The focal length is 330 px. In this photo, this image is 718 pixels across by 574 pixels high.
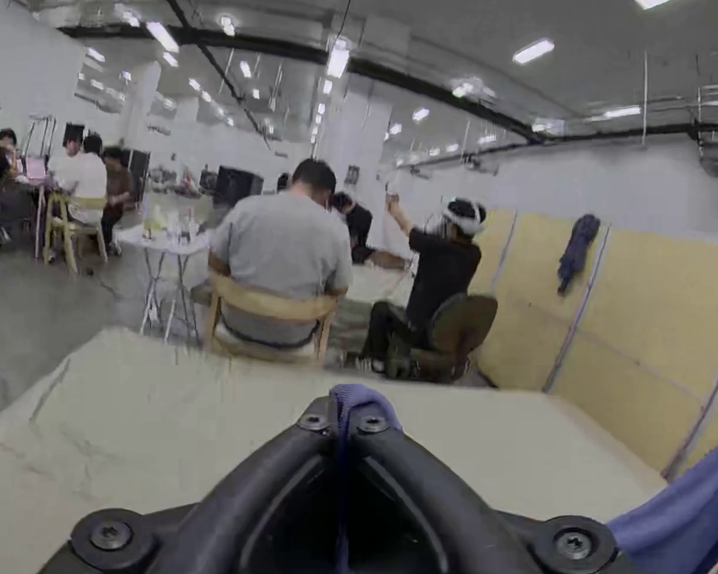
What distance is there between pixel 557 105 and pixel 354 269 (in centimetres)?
750.0

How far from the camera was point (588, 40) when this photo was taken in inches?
152.86

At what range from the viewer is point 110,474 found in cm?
49.7

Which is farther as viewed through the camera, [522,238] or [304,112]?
[304,112]

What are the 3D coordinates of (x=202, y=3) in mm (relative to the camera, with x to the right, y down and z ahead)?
(-3095, -5538, 4452)

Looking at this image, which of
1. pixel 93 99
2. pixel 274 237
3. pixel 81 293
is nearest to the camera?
pixel 274 237

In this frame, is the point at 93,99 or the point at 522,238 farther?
the point at 93,99

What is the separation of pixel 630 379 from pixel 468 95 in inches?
261.91

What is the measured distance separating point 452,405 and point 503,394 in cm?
31.9

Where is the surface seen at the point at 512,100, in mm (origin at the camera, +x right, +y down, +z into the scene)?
(3708, -4336, 6568)

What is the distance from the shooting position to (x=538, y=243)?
2.256m

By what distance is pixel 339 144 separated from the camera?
617.3 cm

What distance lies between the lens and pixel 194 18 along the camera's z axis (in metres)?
4.358

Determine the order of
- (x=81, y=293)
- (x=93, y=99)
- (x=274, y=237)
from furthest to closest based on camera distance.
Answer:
(x=93, y=99), (x=81, y=293), (x=274, y=237)

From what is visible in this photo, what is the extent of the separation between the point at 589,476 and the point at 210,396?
3.993ft

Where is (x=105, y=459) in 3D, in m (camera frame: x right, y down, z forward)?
(-0.535, 0.390, 0.524)

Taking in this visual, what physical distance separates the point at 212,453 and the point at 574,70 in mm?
8079

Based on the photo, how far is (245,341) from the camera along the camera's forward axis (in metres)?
1.345

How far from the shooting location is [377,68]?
5.280m

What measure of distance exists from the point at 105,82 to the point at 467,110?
25.244ft

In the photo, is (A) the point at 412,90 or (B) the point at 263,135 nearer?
(A) the point at 412,90

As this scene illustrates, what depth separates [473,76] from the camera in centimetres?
636.1

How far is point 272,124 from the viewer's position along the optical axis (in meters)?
6.675
